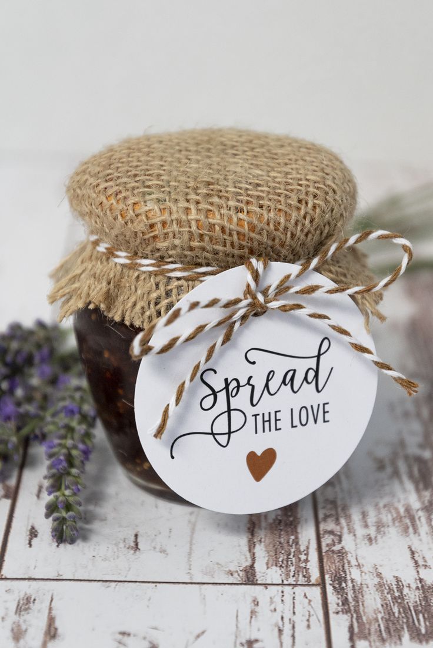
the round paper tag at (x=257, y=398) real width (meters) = 0.050
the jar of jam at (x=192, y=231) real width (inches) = 2.6
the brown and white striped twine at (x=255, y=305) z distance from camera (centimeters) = 23.4
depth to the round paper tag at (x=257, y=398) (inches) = 9.6
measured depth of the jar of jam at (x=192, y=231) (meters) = 0.228
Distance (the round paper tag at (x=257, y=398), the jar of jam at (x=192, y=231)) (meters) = 0.041
